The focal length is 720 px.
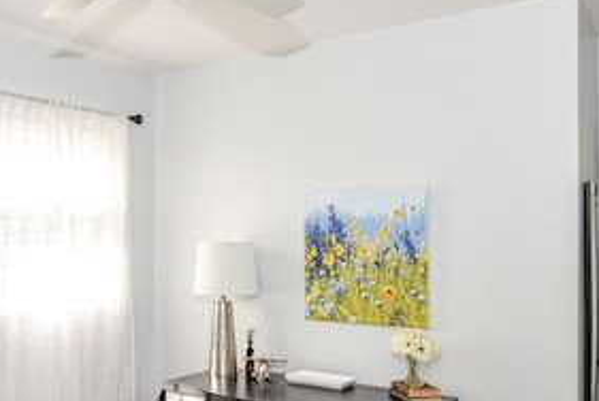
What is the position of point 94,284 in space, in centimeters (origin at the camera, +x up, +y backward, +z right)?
(-46, -383, -113)

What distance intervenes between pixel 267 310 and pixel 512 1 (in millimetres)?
1971

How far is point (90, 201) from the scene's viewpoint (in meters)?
3.83

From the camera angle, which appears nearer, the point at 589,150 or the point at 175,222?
the point at 589,150

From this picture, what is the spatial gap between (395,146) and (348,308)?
0.85 metres

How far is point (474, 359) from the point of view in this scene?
335 cm

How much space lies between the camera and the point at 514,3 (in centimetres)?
327

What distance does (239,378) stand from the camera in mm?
3734

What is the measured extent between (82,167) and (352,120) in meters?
1.47

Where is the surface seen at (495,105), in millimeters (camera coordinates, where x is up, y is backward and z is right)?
(428, -3336, 876)

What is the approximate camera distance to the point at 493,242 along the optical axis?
10.9 feet

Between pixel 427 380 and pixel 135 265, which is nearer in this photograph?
pixel 427 380

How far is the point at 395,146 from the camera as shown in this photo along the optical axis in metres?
3.58

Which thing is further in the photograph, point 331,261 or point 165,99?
point 165,99

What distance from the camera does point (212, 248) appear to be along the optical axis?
12.2 ft

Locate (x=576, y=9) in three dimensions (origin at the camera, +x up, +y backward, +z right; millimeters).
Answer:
(800, -3129, 1151)

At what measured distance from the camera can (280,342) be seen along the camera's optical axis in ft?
12.7

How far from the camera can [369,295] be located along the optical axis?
360cm

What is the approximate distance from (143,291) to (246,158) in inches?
40.7

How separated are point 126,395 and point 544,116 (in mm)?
2621

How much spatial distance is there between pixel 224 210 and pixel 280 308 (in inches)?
26.1
